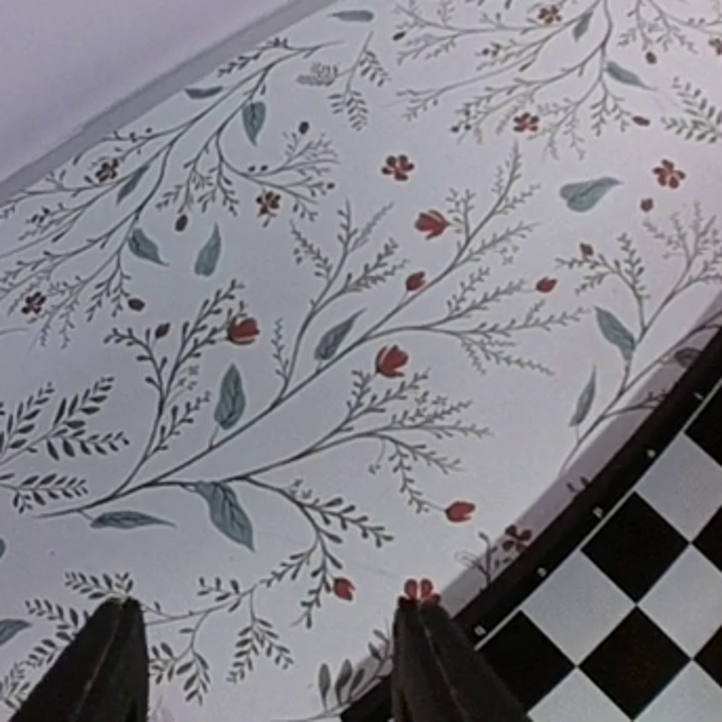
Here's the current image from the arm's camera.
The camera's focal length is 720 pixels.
Q1. How far do you have to raise or lower the gripper, in its own frame, to point straight at the black-and-grey chessboard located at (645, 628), in cm? Number only. Use signs: + is up.
A1. -12.5

Q2. What advance is still needed to bring the fingertips level with the black-and-grey chessboard, in cm? Number only.
A2. 7.7

Q3. Is the target, the black-and-grey chessboard, left or right of where the fingers are?
A3. right

